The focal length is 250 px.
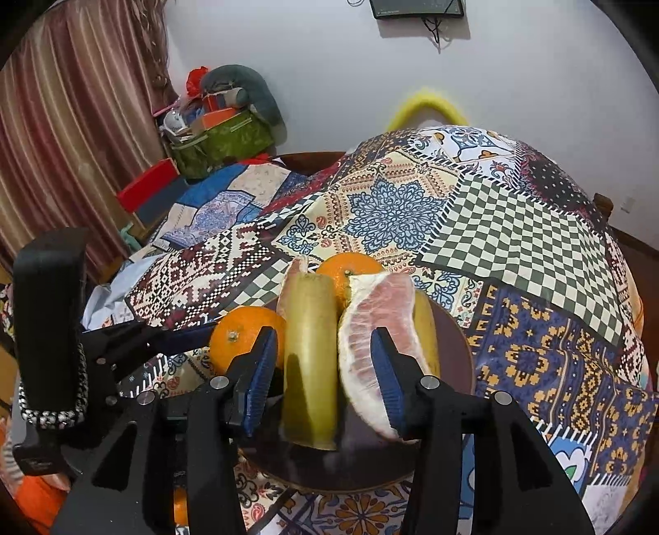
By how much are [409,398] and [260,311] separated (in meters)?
0.127

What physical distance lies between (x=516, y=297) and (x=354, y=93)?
50.45 inches

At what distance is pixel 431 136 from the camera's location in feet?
1.162

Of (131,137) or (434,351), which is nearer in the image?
(434,351)

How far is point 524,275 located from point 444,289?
88 mm

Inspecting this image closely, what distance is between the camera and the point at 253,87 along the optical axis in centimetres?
112.8

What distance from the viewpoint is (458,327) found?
178mm

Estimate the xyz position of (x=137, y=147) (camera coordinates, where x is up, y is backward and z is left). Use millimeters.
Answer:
(798, -1164, 1177)

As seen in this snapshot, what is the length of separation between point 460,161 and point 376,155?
15.7cm

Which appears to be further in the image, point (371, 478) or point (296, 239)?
point (296, 239)

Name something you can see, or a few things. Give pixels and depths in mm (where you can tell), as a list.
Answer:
- striped curtain [61, 144]
- green bag [222, 142]: 1194 mm
- bench [506, 230]: 241 mm

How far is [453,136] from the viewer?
0.347m

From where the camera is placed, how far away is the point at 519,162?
0.294 meters

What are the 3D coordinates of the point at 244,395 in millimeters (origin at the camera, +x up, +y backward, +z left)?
(-39, -72, 25)

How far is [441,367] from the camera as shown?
157 mm

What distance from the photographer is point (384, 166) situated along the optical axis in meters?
0.336

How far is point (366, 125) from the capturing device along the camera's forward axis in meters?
1.174

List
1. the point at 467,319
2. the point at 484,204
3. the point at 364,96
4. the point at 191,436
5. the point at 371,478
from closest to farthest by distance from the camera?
the point at 191,436
the point at 371,478
the point at 467,319
the point at 484,204
the point at 364,96
